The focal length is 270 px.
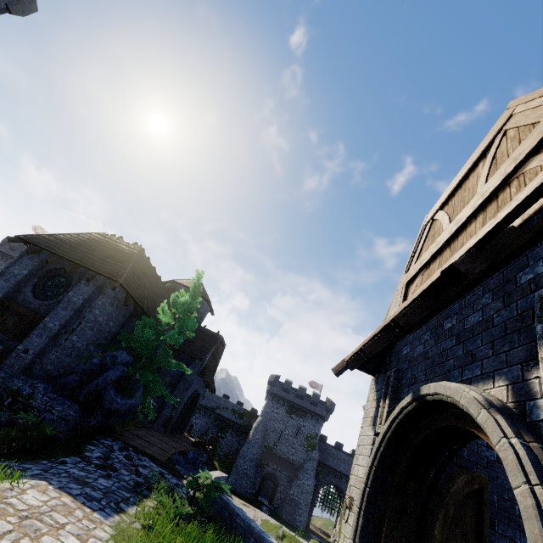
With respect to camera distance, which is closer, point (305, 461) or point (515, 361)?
point (515, 361)

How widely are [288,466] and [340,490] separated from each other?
9885mm

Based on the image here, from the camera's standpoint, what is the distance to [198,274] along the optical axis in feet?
58.1

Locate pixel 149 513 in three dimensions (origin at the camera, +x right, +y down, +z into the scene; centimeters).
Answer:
(-278, 554, 621)

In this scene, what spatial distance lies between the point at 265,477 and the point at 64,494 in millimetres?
44552

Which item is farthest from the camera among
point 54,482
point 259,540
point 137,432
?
point 137,432

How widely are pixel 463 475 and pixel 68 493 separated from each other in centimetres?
768

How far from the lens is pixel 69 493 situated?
18.9 feet

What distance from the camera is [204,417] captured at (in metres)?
47.0

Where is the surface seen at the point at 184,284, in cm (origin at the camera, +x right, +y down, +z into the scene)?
(-896, 135, 2797)

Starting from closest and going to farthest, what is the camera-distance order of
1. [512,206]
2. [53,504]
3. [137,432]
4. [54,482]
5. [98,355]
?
[512,206] < [53,504] < [54,482] < [98,355] < [137,432]

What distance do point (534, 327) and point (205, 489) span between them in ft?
28.4

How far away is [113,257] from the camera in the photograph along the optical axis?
15.8 metres

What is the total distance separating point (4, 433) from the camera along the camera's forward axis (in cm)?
991

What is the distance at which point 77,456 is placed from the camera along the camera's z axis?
8.75 m

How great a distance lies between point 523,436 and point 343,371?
14.9 feet

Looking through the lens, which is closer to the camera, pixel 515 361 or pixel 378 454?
pixel 515 361

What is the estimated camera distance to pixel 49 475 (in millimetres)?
6875

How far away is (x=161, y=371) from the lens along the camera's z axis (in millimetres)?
23516

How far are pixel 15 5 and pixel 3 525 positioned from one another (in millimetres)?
26776

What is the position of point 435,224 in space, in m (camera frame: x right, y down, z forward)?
(4.12, -1.18, 6.82)

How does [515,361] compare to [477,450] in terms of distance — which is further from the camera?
[477,450]

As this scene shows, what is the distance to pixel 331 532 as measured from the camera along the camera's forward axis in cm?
5094
